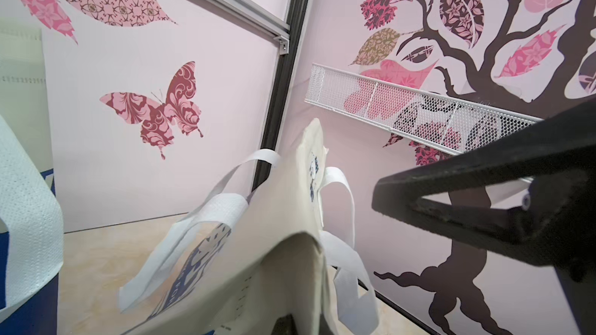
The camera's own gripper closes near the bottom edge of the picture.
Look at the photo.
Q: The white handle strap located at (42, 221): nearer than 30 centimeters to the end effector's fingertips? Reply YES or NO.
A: YES
